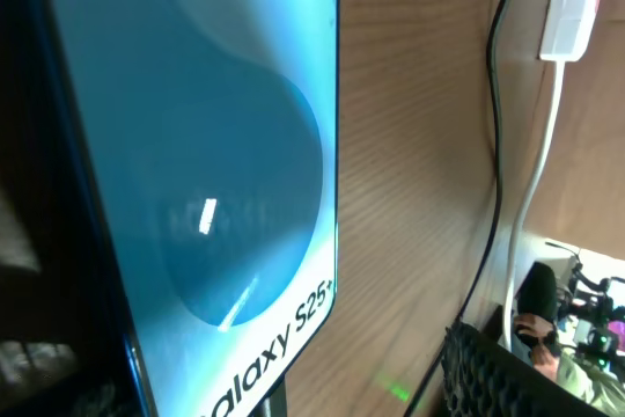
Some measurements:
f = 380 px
[request] The phone near x=198, y=79: lateral and vertical shift needed to align the TCP?
A) left: 0.8in, then up: 2.5in B) left: 0.8in, then down: 2.5in C) right: 0.8in, then down: 2.5in D) right: 0.8in, then up: 2.5in
[reply] A) left: 0.8in, then up: 2.5in
[request] How big a vertical shift, in the gripper's own frame, aims the gripper at the white adapter near x=573, y=23?
A) up: 2.9in B) down: 2.9in
[reply] A) up: 2.9in
[request] Relative to where the hand is now, is the white adapter near x=573, y=23 left or right?
A) right B) left
[reply] A) right
[request] Is the gripper going to be short of the white adapter near x=573, y=23 even after moving 23in in the direction it points?
A) Yes B) No
[reply] B) No
